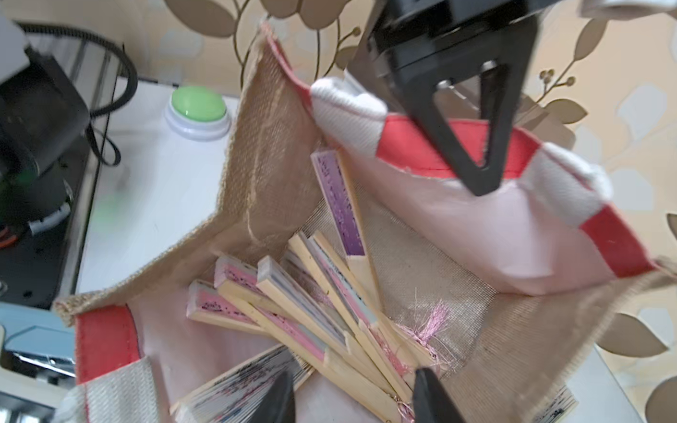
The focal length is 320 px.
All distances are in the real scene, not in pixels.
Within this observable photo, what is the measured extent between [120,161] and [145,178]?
0.038 meters

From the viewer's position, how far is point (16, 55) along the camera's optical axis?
9.28 inches

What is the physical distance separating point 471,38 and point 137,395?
22.6 centimetres

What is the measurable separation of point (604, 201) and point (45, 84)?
1.265 ft

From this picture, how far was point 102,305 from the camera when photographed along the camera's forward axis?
168 mm

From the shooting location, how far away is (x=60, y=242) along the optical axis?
1.063 feet

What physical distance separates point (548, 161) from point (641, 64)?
1.822ft

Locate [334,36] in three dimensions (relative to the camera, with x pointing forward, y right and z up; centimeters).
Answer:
(62.0, -0.6, 31.5)

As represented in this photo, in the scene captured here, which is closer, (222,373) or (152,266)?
(152,266)

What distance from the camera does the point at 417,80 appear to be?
0.146 m

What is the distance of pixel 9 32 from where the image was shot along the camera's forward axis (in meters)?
0.230

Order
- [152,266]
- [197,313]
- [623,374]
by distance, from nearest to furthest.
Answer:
[152,266] → [197,313] → [623,374]

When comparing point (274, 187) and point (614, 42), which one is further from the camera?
point (614, 42)

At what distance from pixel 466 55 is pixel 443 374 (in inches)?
11.93

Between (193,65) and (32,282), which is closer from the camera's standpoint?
(32,282)

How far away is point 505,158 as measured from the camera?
0.167 m

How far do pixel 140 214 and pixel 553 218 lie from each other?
0.407 metres

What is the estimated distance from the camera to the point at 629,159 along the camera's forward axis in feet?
1.703

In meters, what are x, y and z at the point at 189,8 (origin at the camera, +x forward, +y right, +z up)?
(0.533, -0.242, 0.309)

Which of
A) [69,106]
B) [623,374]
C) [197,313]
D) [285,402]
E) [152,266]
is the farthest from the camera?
[623,374]

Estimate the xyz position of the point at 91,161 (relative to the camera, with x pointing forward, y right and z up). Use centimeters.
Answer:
(40.1, -29.9, 5.7)

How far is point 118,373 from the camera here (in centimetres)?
16.2

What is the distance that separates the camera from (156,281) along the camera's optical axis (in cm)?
18.6
